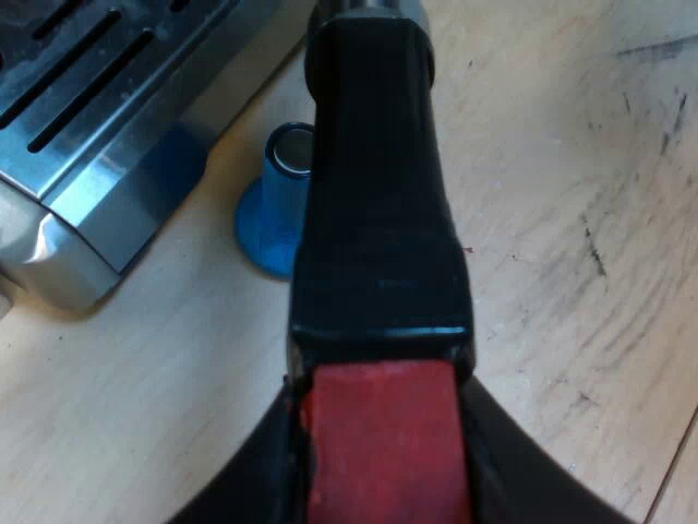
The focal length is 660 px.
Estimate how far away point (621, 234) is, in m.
0.32
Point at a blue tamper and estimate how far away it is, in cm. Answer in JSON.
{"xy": [273, 213], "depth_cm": 26.1}
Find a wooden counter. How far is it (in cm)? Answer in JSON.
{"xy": [567, 218], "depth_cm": 32.0}
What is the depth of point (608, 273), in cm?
31.2
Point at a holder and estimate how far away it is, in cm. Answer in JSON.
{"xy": [371, 131], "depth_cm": 11.4}
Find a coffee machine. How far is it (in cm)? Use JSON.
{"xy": [109, 120], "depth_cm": 24.4}
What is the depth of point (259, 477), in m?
0.08
